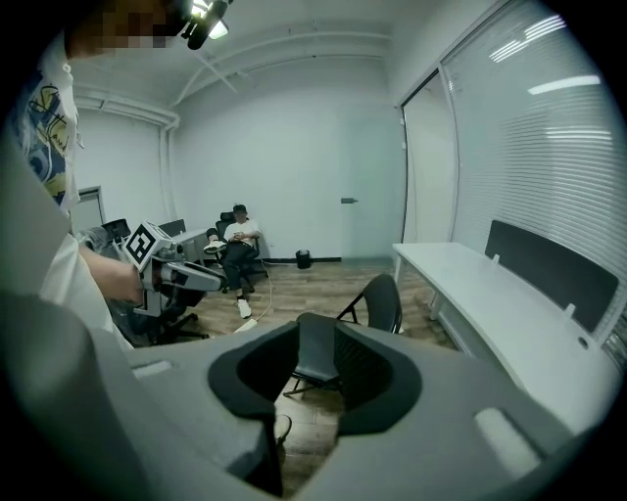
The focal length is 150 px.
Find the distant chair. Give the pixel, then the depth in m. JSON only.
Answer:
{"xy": [384, 302], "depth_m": 0.479}

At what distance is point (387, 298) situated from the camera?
477 millimetres

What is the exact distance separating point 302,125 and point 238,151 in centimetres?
105.2

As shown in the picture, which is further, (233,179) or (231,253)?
(233,179)

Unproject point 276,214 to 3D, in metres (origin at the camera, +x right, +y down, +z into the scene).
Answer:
(-0.584, -0.552, 2.207)

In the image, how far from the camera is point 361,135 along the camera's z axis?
159.8 centimetres

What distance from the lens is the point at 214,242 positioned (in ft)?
4.95

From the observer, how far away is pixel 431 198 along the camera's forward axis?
1.53 meters

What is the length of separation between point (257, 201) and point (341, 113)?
1.76 m

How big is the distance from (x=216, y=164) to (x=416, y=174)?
3.12m

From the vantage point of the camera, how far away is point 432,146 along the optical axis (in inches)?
47.72

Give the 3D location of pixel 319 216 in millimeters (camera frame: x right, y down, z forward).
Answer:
(78, -499, 2144)

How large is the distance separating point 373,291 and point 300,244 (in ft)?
5.92

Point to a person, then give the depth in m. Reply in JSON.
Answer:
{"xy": [234, 244], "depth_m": 1.729}

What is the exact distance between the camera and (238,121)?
5.695 feet

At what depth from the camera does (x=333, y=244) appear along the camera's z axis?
7.439 ft

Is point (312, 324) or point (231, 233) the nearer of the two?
point (312, 324)

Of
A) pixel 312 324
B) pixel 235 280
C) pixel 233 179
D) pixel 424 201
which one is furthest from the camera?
pixel 233 179

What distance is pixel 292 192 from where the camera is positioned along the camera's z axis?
2.06 metres
